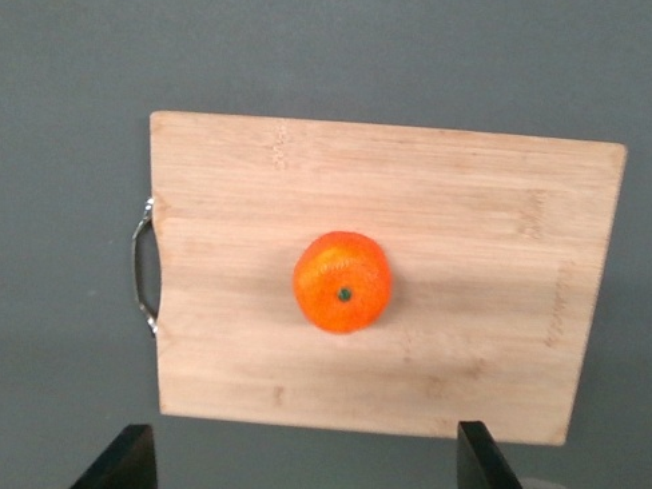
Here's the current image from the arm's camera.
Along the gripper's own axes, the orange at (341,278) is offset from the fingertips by 0.010 meters right, 0.036 meters up and 0.170 meters forward.
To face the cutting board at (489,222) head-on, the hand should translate 0.117 meters right and 0.071 meters up.
